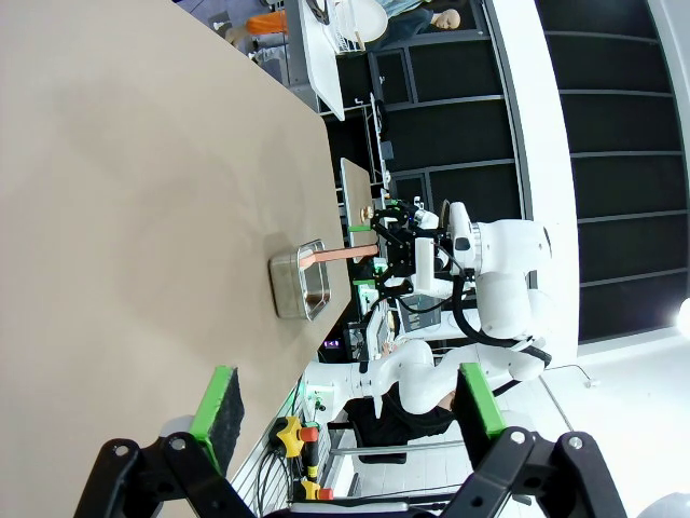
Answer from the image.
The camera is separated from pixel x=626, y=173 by 3.3 metres.
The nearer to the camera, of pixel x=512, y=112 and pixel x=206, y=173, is pixel x=206, y=173.
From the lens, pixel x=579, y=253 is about 3.6 metres away.
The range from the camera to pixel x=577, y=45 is 3.2 metres.
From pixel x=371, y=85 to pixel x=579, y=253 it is 2.8 metres.
